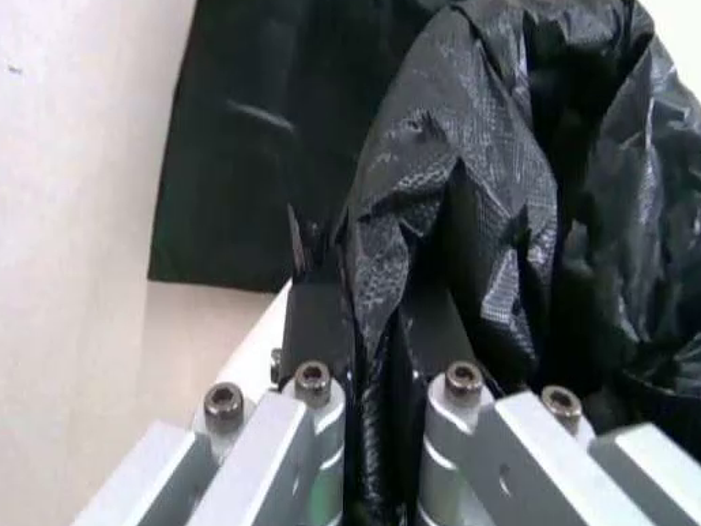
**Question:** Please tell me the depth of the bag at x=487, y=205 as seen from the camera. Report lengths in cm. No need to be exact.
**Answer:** Estimated at 11 centimeters.

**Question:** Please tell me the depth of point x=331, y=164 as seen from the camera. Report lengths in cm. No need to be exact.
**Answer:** Estimated at 36 centimeters.

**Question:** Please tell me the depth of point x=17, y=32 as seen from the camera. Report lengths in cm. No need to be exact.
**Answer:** Estimated at 28 centimeters.

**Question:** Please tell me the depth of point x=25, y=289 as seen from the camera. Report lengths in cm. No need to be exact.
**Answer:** Estimated at 35 centimeters.

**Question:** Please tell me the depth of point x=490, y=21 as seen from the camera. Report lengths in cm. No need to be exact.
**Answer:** Estimated at 13 centimeters.

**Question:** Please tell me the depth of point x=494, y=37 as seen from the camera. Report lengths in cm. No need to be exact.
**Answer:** Estimated at 13 centimeters.

